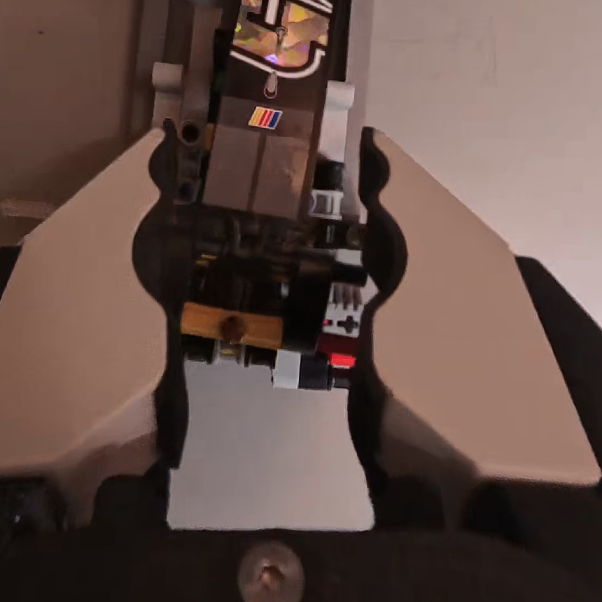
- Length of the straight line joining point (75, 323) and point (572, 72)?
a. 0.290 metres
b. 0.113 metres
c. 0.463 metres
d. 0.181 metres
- d
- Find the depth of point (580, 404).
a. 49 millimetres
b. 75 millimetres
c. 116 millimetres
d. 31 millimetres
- b
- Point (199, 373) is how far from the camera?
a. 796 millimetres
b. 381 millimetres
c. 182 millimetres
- c
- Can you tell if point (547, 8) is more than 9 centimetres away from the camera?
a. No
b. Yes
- b
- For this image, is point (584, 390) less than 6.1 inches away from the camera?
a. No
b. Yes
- b
